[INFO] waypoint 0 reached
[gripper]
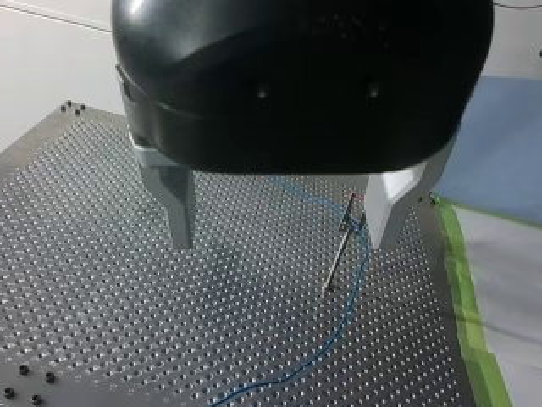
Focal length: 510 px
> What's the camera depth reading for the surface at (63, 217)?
Maybe 77.7 cm.
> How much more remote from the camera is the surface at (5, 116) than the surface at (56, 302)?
It's 103.0 cm farther away.
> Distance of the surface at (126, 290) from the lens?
It's roughly 68.0 cm from the lens.
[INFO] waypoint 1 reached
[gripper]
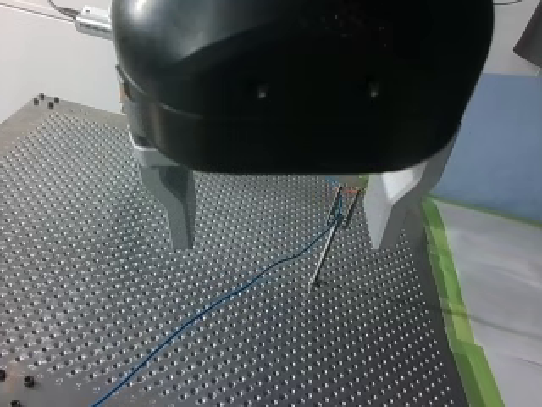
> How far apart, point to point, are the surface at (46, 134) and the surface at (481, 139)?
Around 103.6 cm, point to point.
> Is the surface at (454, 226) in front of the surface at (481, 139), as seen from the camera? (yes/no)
yes
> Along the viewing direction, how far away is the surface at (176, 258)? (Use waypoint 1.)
The depth is 73.4 cm.
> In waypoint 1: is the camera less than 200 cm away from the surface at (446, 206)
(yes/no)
yes
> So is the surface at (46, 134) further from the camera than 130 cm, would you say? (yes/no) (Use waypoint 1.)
no
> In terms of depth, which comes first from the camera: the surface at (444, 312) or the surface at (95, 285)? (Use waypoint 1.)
The surface at (95, 285) is in front.
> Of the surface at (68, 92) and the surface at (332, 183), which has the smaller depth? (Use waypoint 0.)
Closer: the surface at (332, 183)
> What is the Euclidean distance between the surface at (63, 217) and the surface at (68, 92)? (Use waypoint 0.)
Best guess: 95.2 cm.
